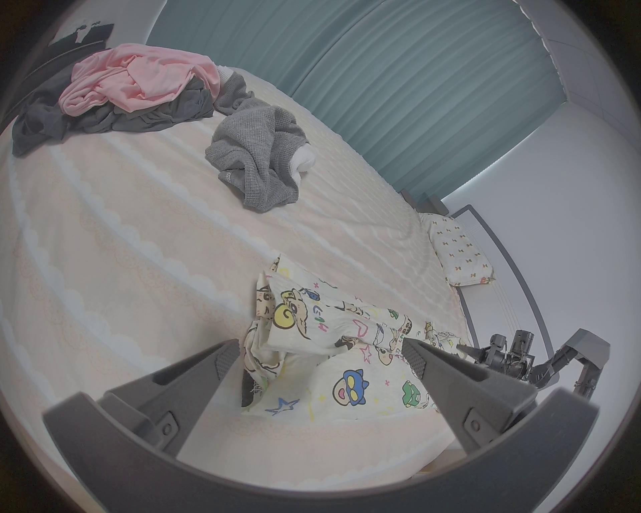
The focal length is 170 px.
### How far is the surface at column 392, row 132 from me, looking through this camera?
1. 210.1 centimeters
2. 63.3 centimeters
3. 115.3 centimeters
3. 115.3 centimeters

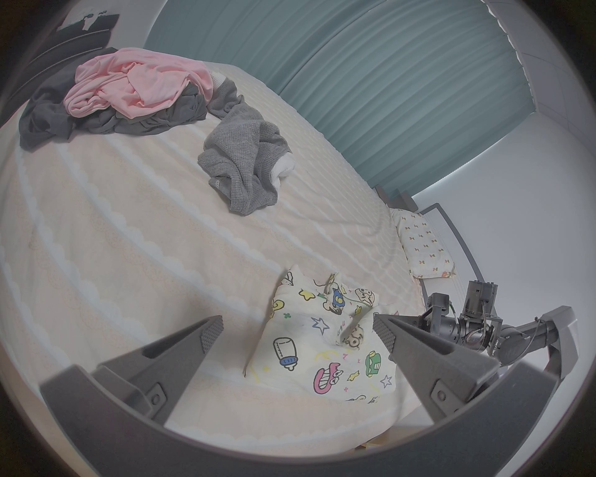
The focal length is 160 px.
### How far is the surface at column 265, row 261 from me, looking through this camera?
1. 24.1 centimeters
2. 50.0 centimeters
1. 24.1 centimeters

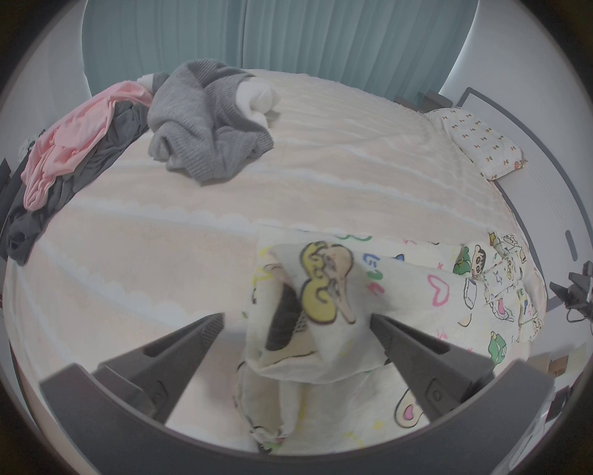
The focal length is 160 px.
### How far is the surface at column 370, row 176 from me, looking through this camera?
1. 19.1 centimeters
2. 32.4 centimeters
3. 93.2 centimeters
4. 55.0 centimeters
1. 19.1 centimeters

